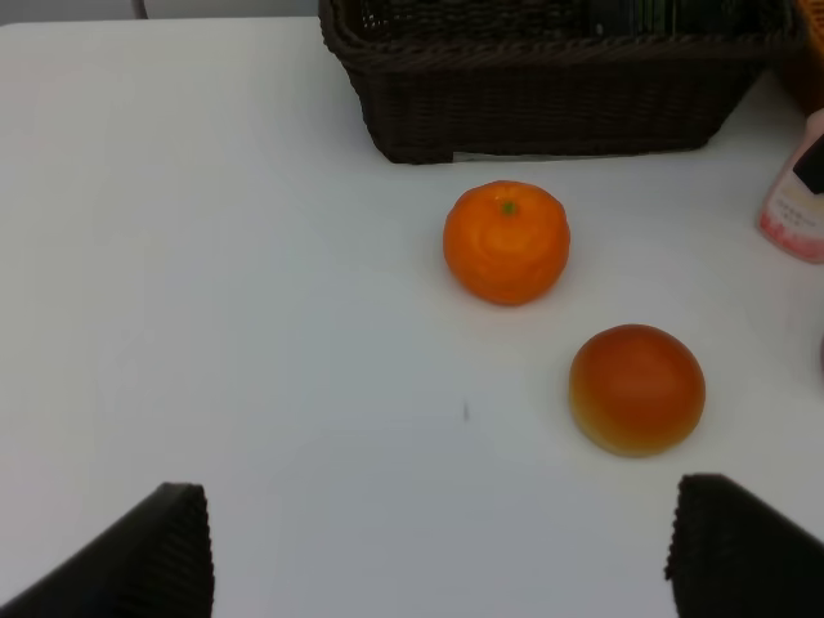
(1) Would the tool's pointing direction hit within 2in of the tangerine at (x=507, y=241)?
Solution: No.
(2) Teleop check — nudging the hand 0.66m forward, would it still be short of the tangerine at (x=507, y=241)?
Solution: No.
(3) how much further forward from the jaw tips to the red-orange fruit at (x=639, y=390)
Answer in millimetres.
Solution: 210mm.
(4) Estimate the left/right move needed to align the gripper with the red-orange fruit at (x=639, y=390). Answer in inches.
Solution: Right by 3.8in.
